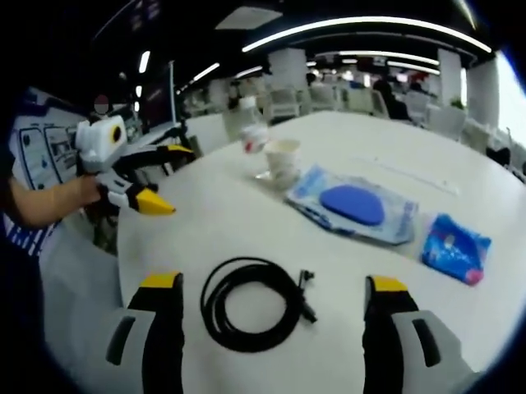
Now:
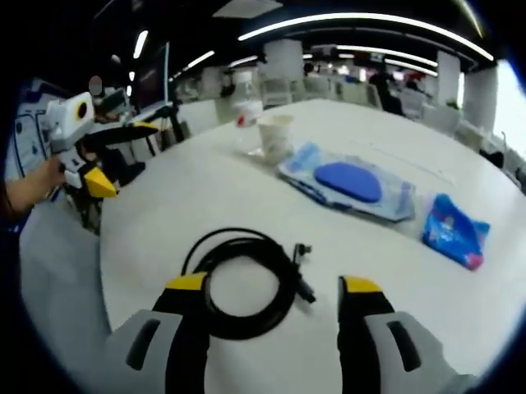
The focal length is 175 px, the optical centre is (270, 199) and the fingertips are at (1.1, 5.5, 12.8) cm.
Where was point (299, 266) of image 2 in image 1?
[304, 290]
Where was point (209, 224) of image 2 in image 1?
[222, 249]
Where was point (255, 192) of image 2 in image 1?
[264, 219]
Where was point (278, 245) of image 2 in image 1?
[285, 271]
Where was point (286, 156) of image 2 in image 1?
[293, 181]
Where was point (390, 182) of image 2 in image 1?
[393, 203]
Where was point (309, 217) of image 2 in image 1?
[314, 243]
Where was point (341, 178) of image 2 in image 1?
[345, 202]
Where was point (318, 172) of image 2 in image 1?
[323, 197]
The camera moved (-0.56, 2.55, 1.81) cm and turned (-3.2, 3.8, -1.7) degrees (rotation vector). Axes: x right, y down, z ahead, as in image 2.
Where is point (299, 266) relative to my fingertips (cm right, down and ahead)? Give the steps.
Same point in image 1: (304, 290)
Lens distortion: too large to triangulate
Depth: about 14.9 cm
Right of the camera: about 2.6 cm
Down from the camera: about 6.0 cm
From the fingertips = (right, down, depth) - fingertips = (2.6, 6.0, 14.9) - (1.1, 5.5, 12.8) = (1.5, 0.5, 2.1) cm
If I closed now, would that point be between the fingertips? no
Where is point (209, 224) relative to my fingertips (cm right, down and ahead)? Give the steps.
Same point in image 1: (222, 249)
Lens distortion: too large to triangulate
Depth: about 21.9 cm
Right of the camera: about -8.1 cm
Down from the camera: about 3.2 cm
From the fingertips = (right, down, depth) - fingertips = (-8.1, 3.2, 21.9) - (1.1, 5.5, 12.8) = (-9.2, -2.3, 9.1) cm
If I closed now, would that point be between the fingertips? no
